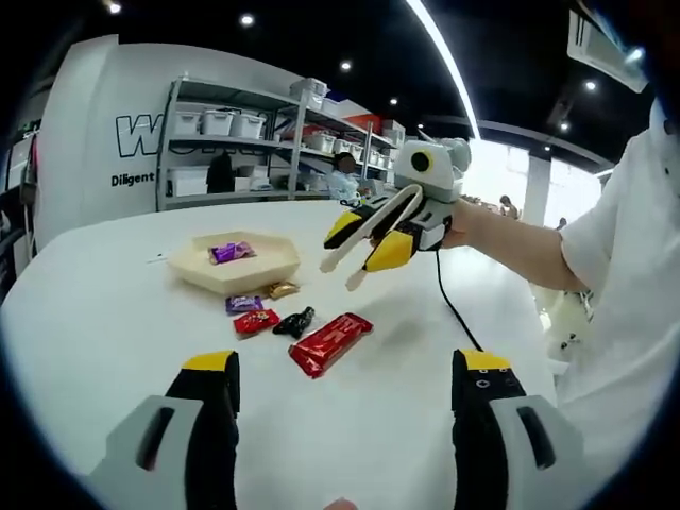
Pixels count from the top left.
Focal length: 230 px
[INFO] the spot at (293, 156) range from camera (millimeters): 2378
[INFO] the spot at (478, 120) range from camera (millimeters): 3628
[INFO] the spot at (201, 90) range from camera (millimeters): 1437
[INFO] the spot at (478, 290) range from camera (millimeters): 354
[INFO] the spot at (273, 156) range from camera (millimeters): 2763
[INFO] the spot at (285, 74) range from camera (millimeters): 2356
